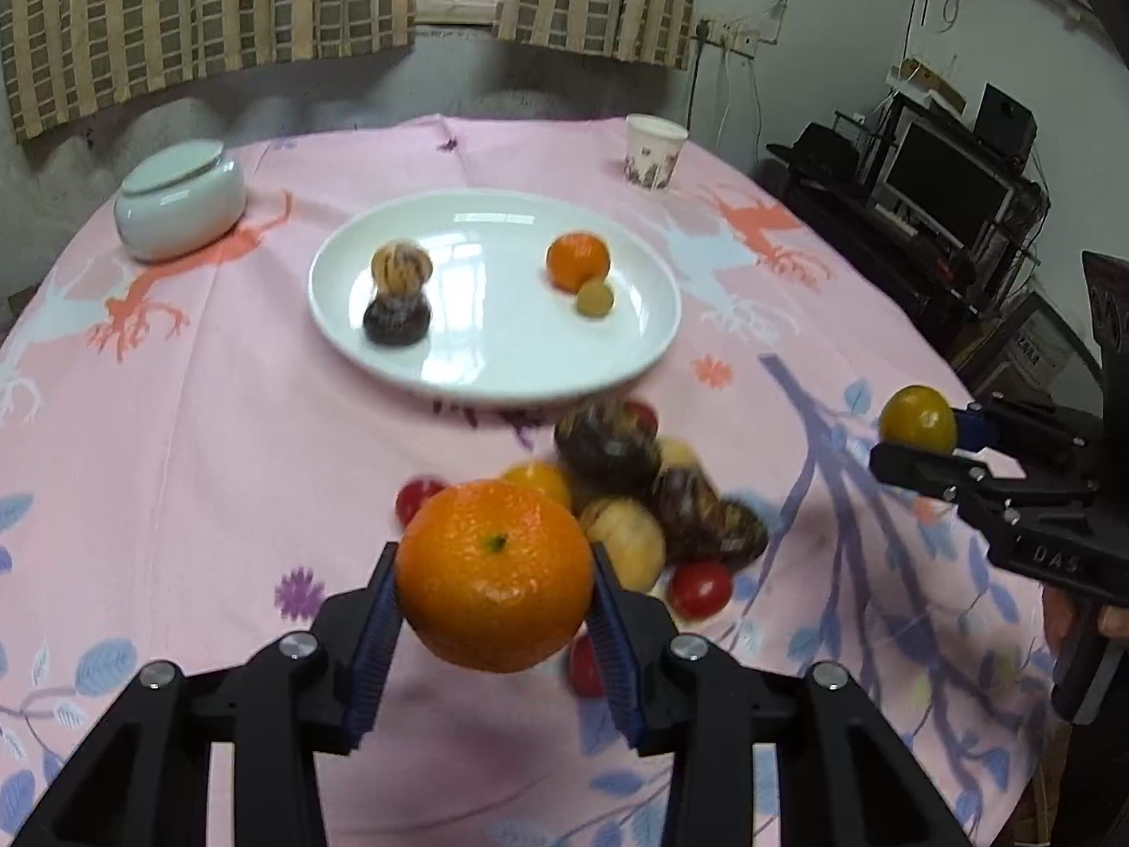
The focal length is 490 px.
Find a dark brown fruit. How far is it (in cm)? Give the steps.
Position in the image: (392, 319)
Endpoints: (362, 322), (429, 318)
Apparent span = sqrt((429 - 362)^2 + (322 - 318)^2) = 67 px
Physical span ≈ 4.1 cm
Depth = focal length * physical span / apparent span = 490 * 4.1 / 67 = 30.0 cm
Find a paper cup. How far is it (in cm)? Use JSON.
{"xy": [658, 139], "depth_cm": 44.0}
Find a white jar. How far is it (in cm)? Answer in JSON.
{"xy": [183, 197], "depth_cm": 33.4}
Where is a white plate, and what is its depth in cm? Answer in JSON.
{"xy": [507, 337], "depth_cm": 31.3}
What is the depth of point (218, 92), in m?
0.741
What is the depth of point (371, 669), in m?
0.079
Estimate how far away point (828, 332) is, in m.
0.360
